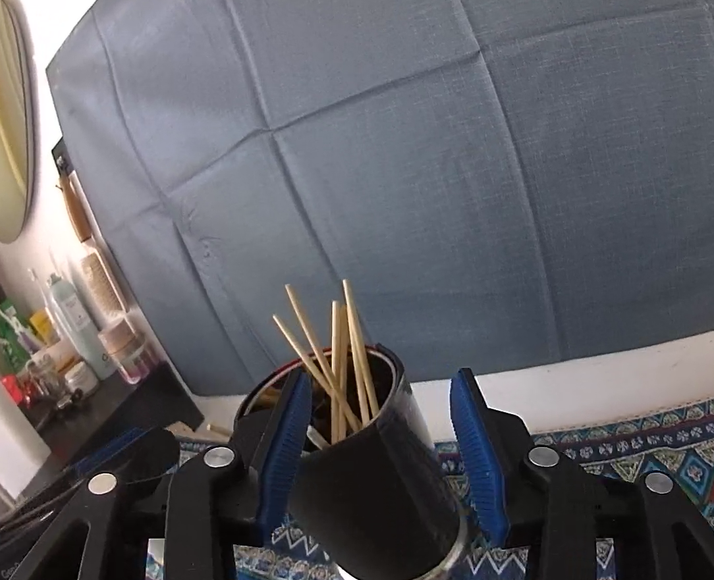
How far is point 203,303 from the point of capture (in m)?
0.522

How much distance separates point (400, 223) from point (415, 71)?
0.448 ft

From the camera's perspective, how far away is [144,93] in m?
0.398

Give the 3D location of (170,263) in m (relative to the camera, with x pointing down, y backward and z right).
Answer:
(-0.035, -0.510, -0.253)

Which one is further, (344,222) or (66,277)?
(66,277)

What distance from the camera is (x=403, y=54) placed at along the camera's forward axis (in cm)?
29.1

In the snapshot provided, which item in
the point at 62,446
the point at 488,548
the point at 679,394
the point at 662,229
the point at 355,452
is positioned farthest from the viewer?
the point at 62,446

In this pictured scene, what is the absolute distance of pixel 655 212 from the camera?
270 mm

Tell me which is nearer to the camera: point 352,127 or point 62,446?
point 352,127

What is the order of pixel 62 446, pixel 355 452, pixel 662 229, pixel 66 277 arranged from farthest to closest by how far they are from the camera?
pixel 66 277 → pixel 62 446 → pixel 662 229 → pixel 355 452

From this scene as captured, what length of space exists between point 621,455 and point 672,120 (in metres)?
0.274

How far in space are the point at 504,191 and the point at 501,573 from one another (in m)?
0.297

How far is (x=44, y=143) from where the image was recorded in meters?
0.521

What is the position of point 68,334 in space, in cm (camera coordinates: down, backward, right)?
(9.1, -65.7, -57.5)

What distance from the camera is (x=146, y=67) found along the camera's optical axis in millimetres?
381

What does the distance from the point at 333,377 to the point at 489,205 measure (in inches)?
7.56

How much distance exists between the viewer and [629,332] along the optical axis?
1.082 feet

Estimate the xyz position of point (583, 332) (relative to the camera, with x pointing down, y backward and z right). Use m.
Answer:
(0.042, -0.348, 0.219)

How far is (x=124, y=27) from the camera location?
0.365 metres

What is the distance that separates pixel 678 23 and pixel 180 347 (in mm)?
736

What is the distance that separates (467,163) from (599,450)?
0.265 metres

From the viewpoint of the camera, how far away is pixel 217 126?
0.384 metres

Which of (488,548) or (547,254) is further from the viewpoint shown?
(547,254)
